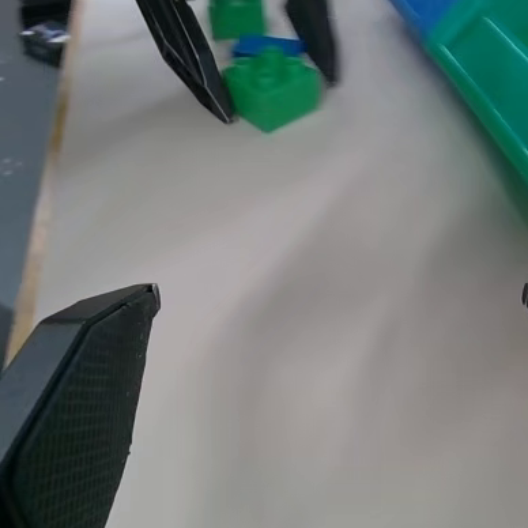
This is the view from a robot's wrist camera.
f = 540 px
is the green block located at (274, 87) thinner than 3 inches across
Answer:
yep
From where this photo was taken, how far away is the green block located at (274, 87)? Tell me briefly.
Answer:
Looks like 9 inches.
